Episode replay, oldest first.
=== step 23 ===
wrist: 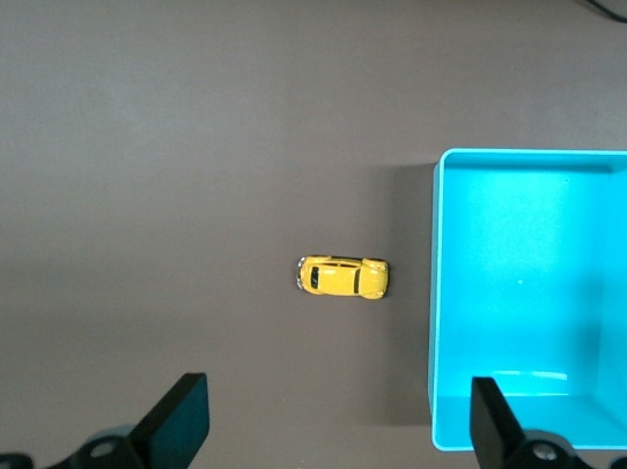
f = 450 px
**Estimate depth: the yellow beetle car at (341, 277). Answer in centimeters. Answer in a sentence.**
The yellow beetle car at (341, 277) is at a depth of 52.9 cm.

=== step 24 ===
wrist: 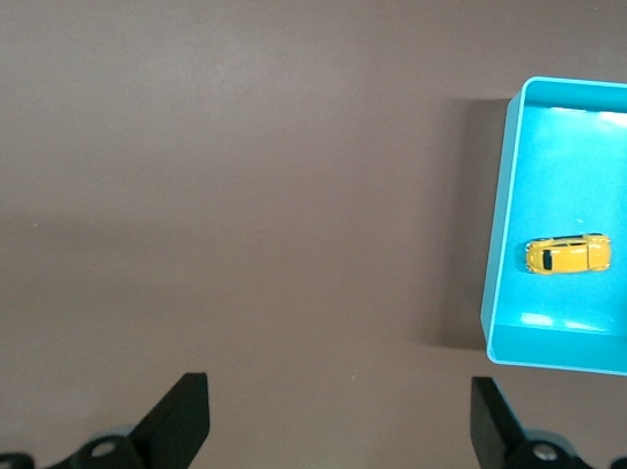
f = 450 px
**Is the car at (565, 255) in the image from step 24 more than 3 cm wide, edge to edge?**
Yep.

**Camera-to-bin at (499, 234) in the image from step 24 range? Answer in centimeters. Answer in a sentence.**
The bin at (499, 234) in the image from step 24 has a depth from the camera of 52.6 cm.

